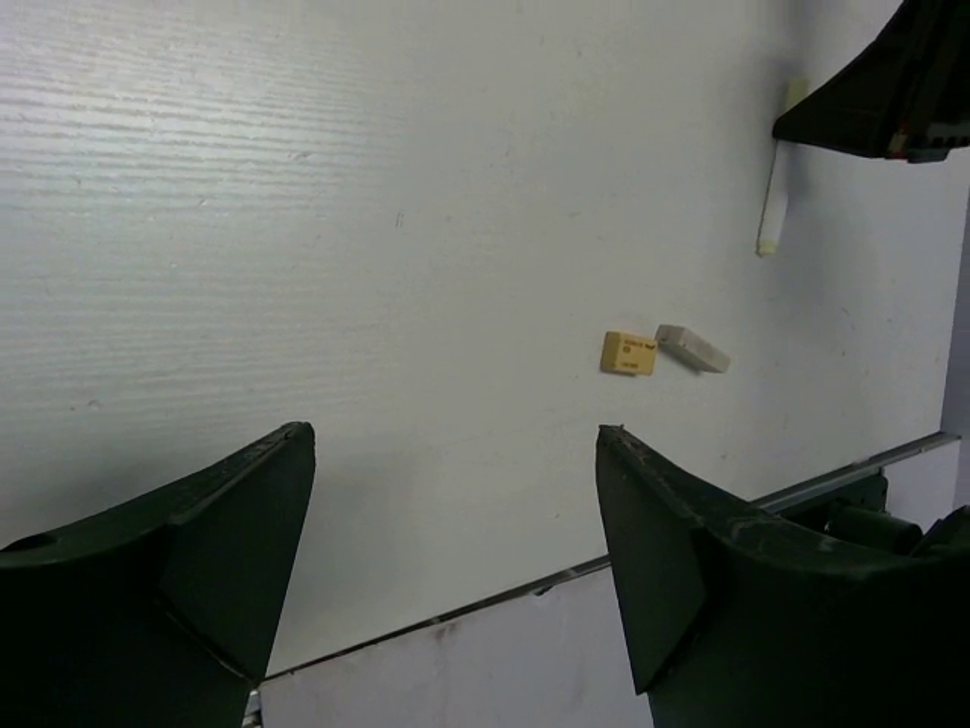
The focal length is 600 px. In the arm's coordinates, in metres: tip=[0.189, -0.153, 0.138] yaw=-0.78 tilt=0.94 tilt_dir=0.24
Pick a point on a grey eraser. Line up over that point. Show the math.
Grey eraser: at (693, 346)
Going straight down, the gripper lands at: (290, 378)
Offset right in the image ≈ 0.240 m
Offset up in the image ≈ 0.002 m
Image right, in the arm's axes = (cos(yaw), sin(yaw)) = (cos(-0.78), sin(-0.78)) = (0.711, -0.703)
Image up, in the arm's axes = (-sin(yaw), cos(yaw)) = (0.703, 0.711)
Move = offset right * image right + offset up * image up = 0.240 * (0.711, -0.703) + 0.002 * (0.703, 0.711) = (0.172, -0.167) m
Goal = tip + move = (0.189, -0.153) + (0.172, -0.167) = (0.361, -0.320) m
Length of the move = sqrt(0.172^2 + (-0.167)^2) = 0.240 m
Lined up before the move (within 0.02 m)? 0.240 >= 0.02, so no
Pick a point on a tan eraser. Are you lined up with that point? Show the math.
Tan eraser: at (629, 354)
Going straight down, the gripper lands at: (290, 378)
Offset right in the image ≈ 0.192 m
Offset up in the image ≈ 0.000 m
Image right, in the arm's axes = (cos(yaw), sin(yaw)) = (cos(-0.78), sin(-0.78)) = (0.711, -0.703)
Image up, in the arm's axes = (-sin(yaw), cos(yaw)) = (0.703, 0.711)
Move = offset right * image right + offset up * image up = 0.192 * (0.711, -0.703) + 0.000 * (0.703, 0.711) = (0.137, -0.135) m
Goal = tip + move = (0.189, -0.153) + (0.137, -0.135) = (0.326, -0.288) m
Length of the move = sqrt(0.137^2 + (-0.135)^2) = 0.192 m
Lined up (within 0.02 m)? 0.192 >= 0.02, so no
